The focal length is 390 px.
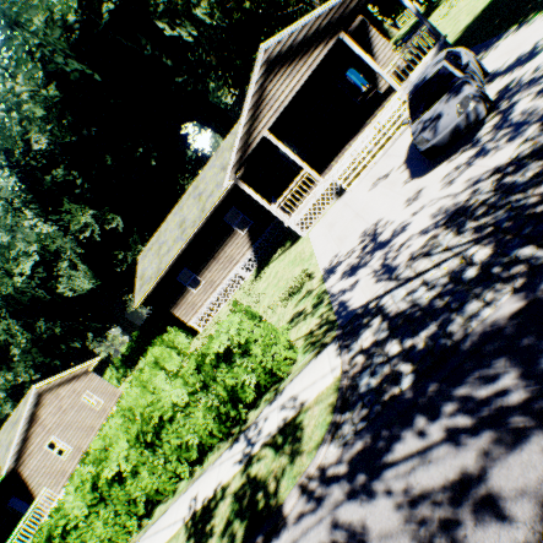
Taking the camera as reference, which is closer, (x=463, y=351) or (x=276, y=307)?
(x=463, y=351)

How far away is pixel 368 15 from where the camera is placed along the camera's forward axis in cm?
5524

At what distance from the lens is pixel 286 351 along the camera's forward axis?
977 cm

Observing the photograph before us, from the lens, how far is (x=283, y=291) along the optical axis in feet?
51.2

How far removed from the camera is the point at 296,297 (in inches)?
540

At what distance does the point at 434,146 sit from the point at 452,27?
17227mm

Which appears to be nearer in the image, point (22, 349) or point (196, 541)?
point (196, 541)

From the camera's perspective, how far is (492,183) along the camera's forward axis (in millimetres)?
7772

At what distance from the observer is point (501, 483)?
12.9ft

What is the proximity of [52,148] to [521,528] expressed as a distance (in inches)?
1600

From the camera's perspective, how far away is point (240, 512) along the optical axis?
739 centimetres

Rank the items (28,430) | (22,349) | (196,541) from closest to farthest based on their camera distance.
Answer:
1. (196,541)
2. (28,430)
3. (22,349)

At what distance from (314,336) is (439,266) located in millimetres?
3906

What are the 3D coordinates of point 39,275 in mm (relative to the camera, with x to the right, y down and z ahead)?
(-30981, 472, 51690)

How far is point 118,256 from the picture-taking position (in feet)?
124

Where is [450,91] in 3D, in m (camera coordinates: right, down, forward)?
(4.65, -4.69, 10.24)

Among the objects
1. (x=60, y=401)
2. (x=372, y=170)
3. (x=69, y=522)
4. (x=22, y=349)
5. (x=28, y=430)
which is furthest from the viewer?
(x=22, y=349)

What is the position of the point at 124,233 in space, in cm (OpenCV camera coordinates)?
(-1478, -383, 3894)

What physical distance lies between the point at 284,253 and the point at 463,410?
51.8 feet

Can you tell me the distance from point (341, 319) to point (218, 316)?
15779mm

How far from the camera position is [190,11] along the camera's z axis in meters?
29.5

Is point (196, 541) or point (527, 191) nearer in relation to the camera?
point (527, 191)

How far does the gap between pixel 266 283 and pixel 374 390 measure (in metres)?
12.9
